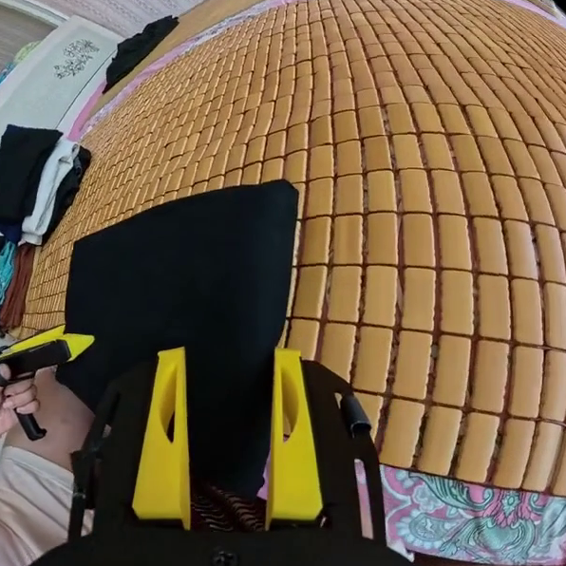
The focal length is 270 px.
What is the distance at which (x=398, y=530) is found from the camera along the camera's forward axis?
0.450 ft

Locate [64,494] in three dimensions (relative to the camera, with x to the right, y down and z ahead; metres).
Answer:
(-0.303, 0.283, 0.202)

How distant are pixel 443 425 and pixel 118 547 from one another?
181mm

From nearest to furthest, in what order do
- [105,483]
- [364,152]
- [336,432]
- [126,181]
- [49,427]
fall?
1. [105,483]
2. [336,432]
3. [364,152]
4. [49,427]
5. [126,181]

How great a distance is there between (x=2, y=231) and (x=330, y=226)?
3.126 feet

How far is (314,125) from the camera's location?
281 mm

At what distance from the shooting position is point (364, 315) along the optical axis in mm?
186

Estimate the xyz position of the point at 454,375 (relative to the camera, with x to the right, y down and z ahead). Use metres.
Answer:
(0.112, 0.050, 0.147)

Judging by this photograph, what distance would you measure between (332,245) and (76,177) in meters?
0.82

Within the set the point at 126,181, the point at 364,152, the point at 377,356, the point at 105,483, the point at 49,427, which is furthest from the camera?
the point at 126,181

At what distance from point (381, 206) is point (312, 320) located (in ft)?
0.35

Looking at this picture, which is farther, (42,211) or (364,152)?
(42,211)

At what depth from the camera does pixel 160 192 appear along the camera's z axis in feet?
1.23

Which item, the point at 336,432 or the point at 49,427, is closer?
the point at 336,432

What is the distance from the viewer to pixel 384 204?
211 mm

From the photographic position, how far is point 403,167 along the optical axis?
0.22 metres

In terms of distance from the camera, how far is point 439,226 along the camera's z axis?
18.7cm

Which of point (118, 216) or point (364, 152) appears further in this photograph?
point (118, 216)

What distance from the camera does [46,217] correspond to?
0.60 meters

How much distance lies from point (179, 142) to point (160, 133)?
0.363ft

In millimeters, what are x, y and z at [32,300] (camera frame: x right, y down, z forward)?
(-788, 4, 608)

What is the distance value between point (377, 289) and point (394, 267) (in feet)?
0.07

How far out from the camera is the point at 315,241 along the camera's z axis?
0.23 m
